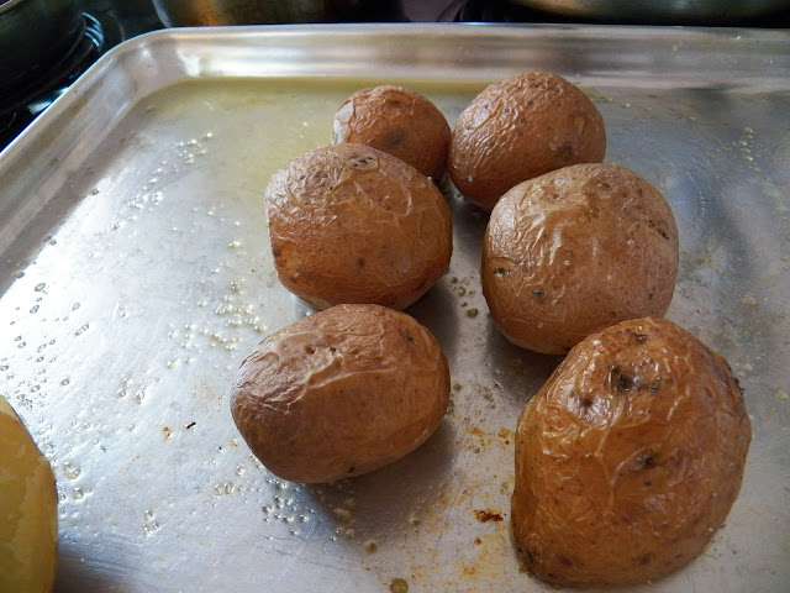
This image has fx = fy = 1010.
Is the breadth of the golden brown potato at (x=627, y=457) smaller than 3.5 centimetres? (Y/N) N
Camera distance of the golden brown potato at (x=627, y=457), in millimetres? 277
